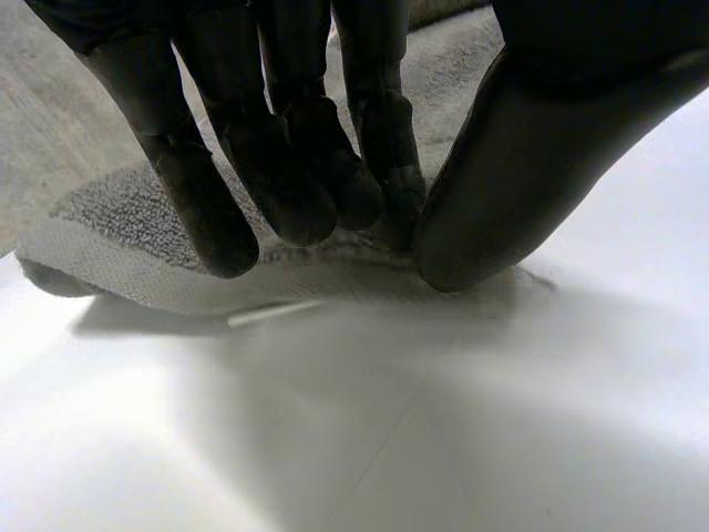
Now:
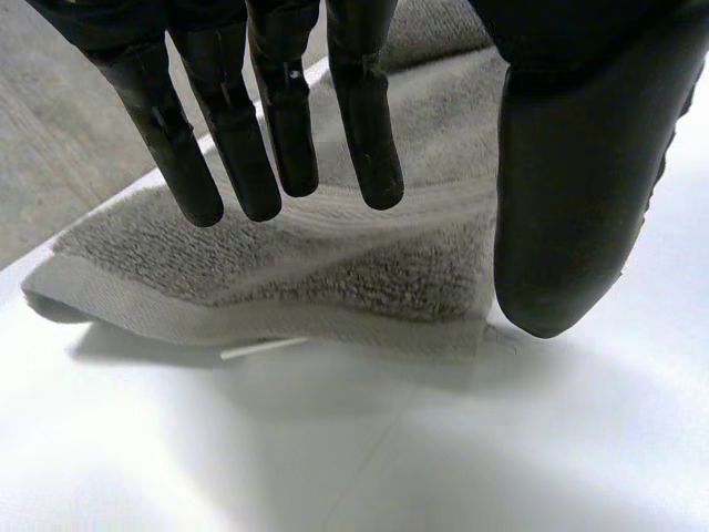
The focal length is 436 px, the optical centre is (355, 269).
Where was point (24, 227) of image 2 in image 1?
[28, 210]
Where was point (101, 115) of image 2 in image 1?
[103, 94]
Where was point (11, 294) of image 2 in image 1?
[11, 278]
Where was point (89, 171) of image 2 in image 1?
[92, 152]
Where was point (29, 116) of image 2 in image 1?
[29, 95]
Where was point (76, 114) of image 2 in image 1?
[78, 93]
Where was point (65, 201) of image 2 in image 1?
[69, 183]
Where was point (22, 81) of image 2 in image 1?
[21, 58]
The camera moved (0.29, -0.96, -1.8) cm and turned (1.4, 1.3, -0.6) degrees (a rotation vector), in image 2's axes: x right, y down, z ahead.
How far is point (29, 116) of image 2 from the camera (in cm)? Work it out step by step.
Same point in image 1: (29, 95)
Lens distortion: small
With the camera's turn undone = (29, 95) rotated by (-1.4, -1.3, 0.6) degrees = (18, 101)
Disparity in y = 101 - 116 = -15 px
Pixels from centre = 101 - 269 = -168 px
Depth = (focal length × move down - pixels from centre × move ahead) / disparity = (436 × (-0.96) - (-168) × (-1.8)) / (-15) = (-418.56 - 302.4) / (-15) = -720.96 / (-15) = 48.1 cm
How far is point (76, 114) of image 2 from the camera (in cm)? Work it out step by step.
Same point in image 1: (78, 93)
Lens distortion: small
With the camera's turn undone = (78, 93) rotated by (-1.4, -1.3, 0.6) degrees = (69, 100)
Disparity in y = 100 - 114 = -14 px
Pixels from centre = 100 - 269 = -169 px
Depth = (focal length × move down - pixels from centre × move ahead) / disparity = (436 × (-0.96) - (-169) × (-1.8)) / (-14) = (-418.56 - 304.2) / (-14) = -722.76 / (-14) = 51.6 cm
